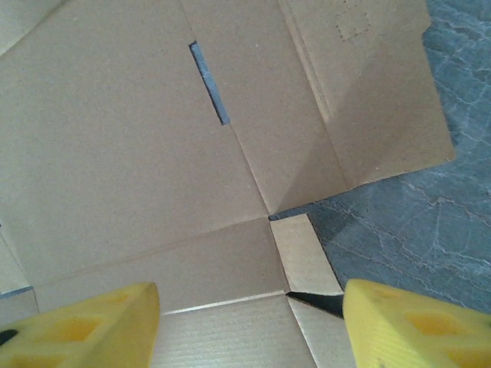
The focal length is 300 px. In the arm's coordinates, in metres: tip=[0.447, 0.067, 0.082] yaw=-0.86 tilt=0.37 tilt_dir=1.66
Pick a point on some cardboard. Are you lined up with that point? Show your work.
Cardboard: pixel (153, 153)
Where the gripper would land: (285, 224)
Gap right in the picture ≈ -0.073 m
Gap up in the picture ≈ 0.032 m
Picture right, in the arm's axes = (cos(yaw), sin(yaw)) = (cos(-0.86), sin(-0.86)) = (0.652, -0.758)
Picture up, in the arm's axes = (-sin(yaw), cos(yaw)) = (0.758, 0.652)
Move = gap right × picture right + gap up × picture up = -0.073 × (0.652, -0.758) + 0.032 × (0.758, 0.652) = (-0.023, 0.076) m
New position = tip + move = (0.447, 0.067) + (-0.023, 0.076) = (0.424, 0.143) m
Length of the move = √((-0.023)² + 0.076²) = 0.079 m
Lined up (within 0.02 m)? 0.079 ≥ 0.02, so no
